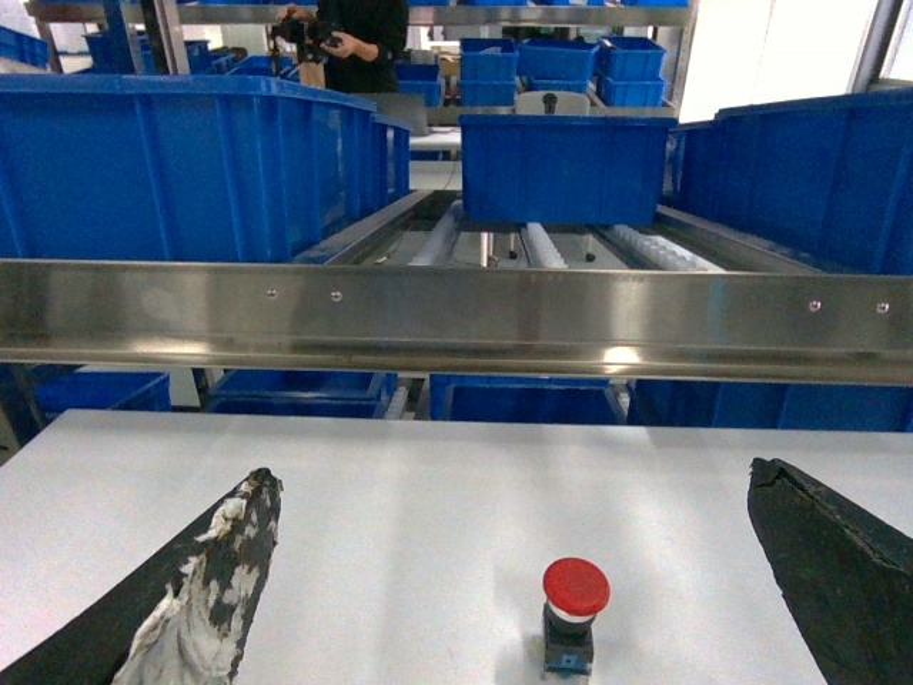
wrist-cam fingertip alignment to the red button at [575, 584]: Right 5 centimetres; down 21 centimetres
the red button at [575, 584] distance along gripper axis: 14 centimetres
